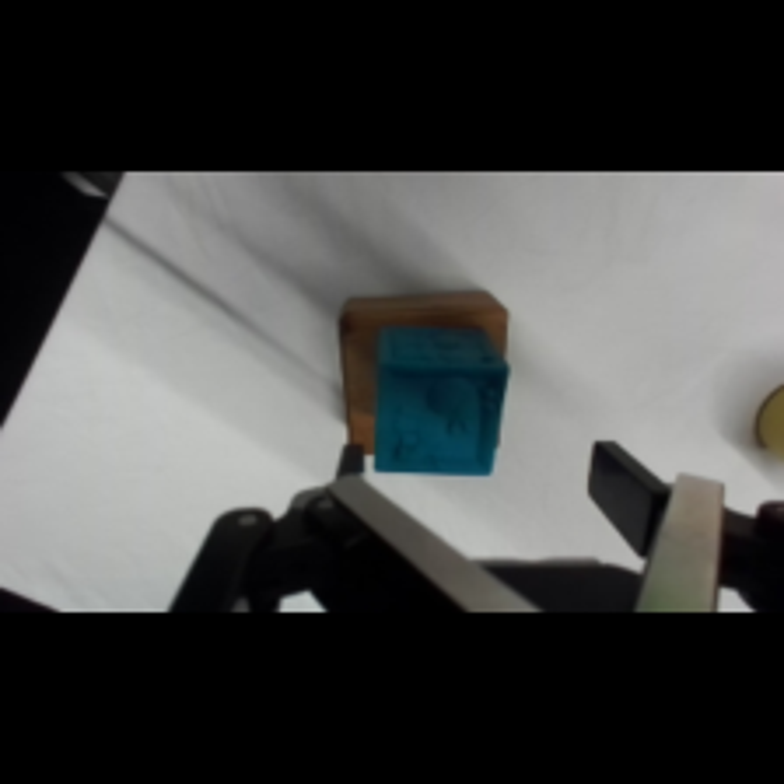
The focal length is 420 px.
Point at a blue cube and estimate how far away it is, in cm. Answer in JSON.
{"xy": [442, 393], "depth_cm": 18.0}
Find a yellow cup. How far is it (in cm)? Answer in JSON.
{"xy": [764, 428], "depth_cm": 28.1}
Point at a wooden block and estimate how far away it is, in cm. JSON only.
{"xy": [362, 320], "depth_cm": 21.7}
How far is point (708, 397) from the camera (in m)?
0.278
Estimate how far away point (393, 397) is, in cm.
18.0
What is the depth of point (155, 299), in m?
0.248
